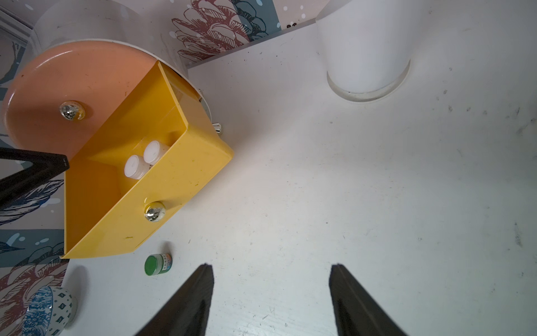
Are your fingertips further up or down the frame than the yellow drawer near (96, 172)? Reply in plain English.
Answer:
In the frame, the fingertips appear further down.
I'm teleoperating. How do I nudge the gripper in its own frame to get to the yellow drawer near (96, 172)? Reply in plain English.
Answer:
Using the gripper's own axes, the move from the fingertips to the yellow drawer near (96, 172) is 29.2 cm left, 6.0 cm down and 21.1 cm forward.
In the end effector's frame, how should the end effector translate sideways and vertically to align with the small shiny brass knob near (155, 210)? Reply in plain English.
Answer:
To line the gripper up with the small shiny brass knob near (155, 210) in its own frame, it should move 13.8 cm left and 5.8 cm down.
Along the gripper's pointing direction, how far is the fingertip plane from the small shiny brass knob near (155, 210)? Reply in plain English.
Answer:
The small shiny brass knob near (155, 210) is 11.6 cm ahead.
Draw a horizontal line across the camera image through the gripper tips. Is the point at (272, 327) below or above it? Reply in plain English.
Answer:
In the camera image, the point at (272, 327) is below the gripper tips.
